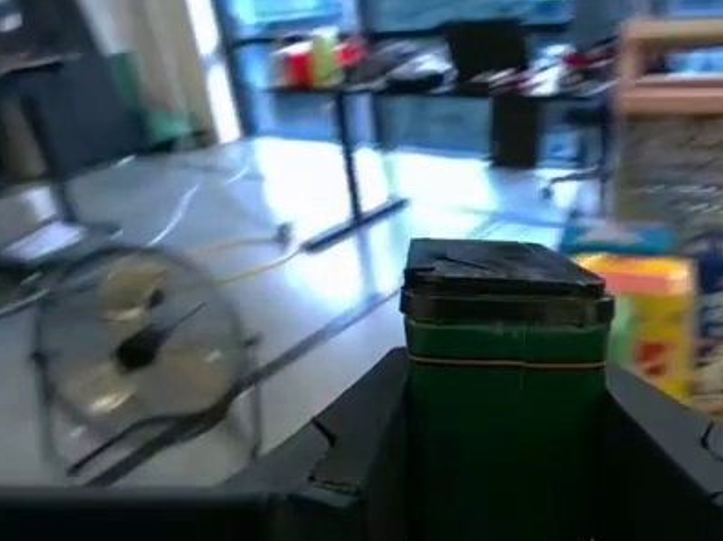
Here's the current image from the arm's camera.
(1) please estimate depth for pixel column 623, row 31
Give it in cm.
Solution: ~46.8 centimeters
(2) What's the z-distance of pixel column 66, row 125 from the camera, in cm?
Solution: ~422.8 centimeters
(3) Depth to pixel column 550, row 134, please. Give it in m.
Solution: ~3.325 meters
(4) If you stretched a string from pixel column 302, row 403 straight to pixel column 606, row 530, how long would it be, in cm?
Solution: ~178.8 centimeters
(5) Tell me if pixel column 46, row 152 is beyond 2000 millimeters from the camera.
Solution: yes
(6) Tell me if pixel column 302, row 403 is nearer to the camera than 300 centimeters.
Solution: yes
